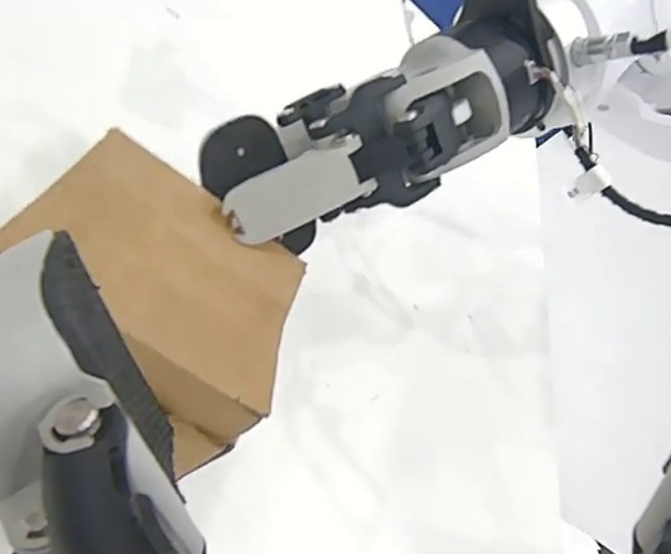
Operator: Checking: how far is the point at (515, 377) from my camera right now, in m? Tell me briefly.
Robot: It's about 0.424 meters away.
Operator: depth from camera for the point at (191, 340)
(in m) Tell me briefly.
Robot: It's roughly 0.185 meters from the lens.
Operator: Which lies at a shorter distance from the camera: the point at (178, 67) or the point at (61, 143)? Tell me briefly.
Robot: The point at (61, 143).
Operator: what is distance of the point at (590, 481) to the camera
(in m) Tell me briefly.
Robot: It's 1.769 meters away.
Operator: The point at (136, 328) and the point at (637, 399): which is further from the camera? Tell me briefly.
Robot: Farther: the point at (637, 399)
